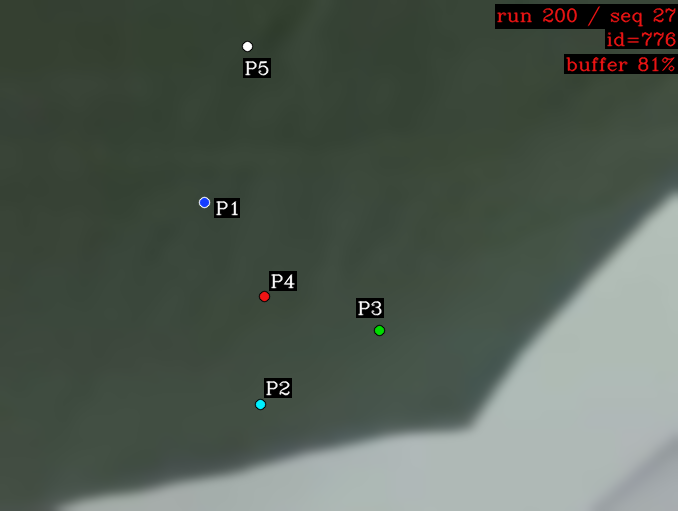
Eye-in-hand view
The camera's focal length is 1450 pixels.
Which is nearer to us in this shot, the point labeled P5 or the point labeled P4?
point labeled P5
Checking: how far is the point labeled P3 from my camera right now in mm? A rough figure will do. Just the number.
652
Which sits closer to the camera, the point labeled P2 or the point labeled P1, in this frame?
point labeled P1
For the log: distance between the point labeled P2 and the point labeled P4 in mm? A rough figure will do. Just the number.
101
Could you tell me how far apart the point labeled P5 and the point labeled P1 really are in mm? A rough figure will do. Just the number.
81
